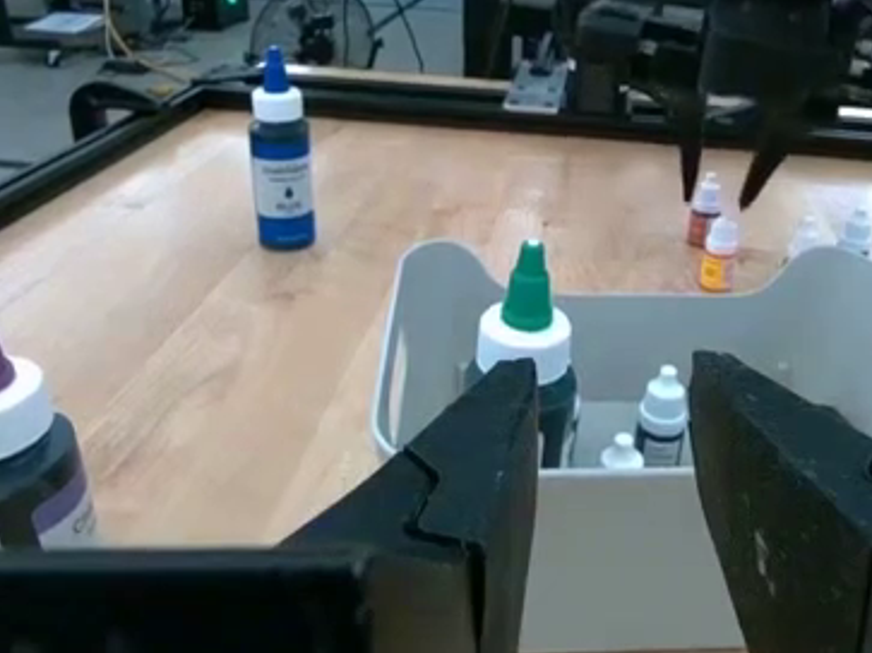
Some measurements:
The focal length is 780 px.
(1) Suppose the blue bottle at [279, 130] and a cup placed at the exact middle of the image trade positions. Which way does the blue bottle at [279, 130] travel, left or right?
Solution: right
(2) If the two were slid sideways, each keeping its distance from the camera, until they overlapped in the picture, which of the blue bottle at [279, 130] or the purple-capped bottle at [3, 471] would be partly hidden?
Solution: the blue bottle
(3) If grasping right here misses the blue bottle at [279, 130], should the retry be further to the right or left in the camera view?
Solution: left
